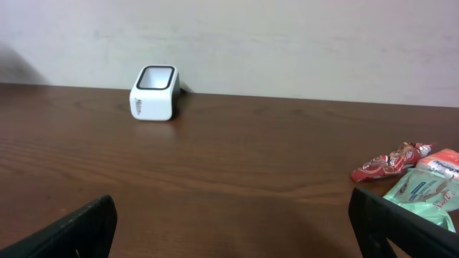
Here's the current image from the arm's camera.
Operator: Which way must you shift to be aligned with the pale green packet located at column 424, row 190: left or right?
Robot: Should be right.
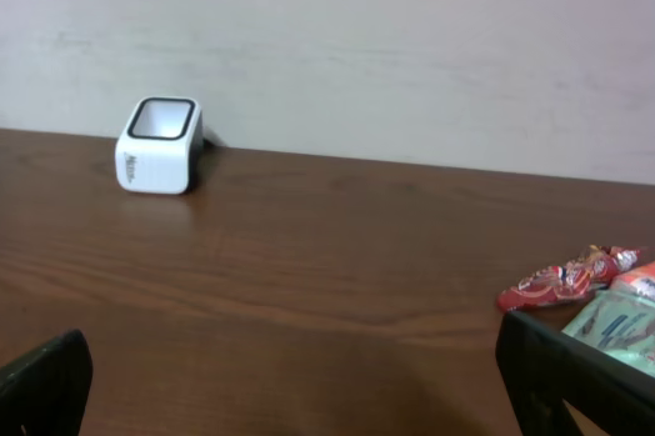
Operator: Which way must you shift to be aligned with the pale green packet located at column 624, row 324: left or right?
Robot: Should be right.
